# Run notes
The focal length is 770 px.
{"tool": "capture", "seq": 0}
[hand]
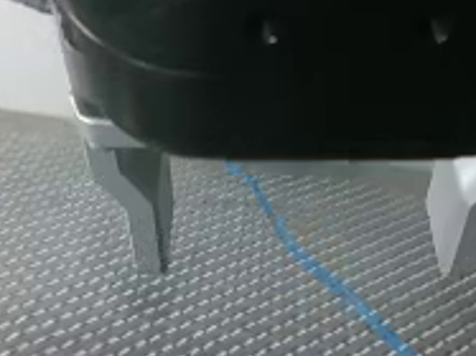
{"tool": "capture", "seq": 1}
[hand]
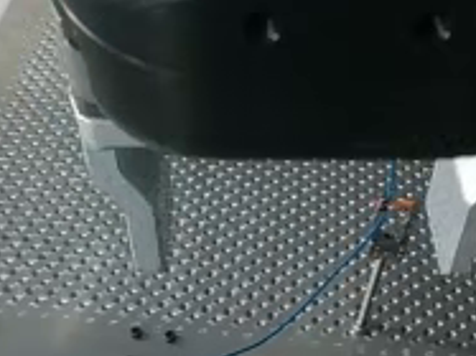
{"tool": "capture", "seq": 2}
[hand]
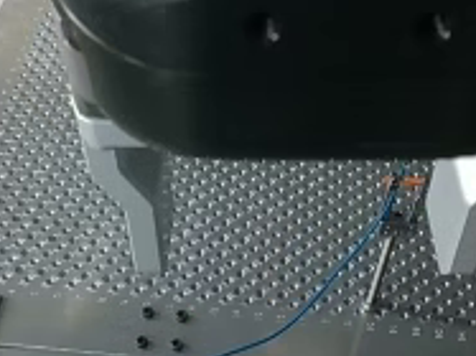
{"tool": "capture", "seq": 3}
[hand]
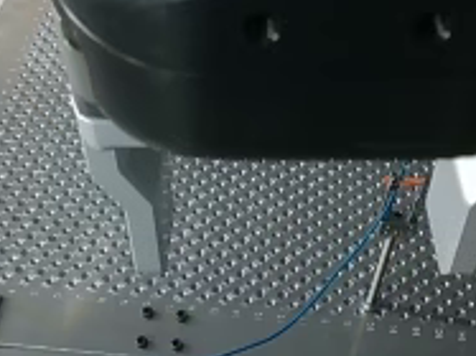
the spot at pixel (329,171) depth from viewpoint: 807 millimeters
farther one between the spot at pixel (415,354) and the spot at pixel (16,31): the spot at pixel (16,31)
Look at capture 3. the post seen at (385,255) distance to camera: 639 millimeters
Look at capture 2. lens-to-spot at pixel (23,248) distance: 719 millimeters
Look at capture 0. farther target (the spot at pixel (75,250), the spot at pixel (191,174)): the spot at pixel (191,174)
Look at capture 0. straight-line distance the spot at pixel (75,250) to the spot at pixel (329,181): 299 millimeters
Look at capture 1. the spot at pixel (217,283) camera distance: 712 millimeters
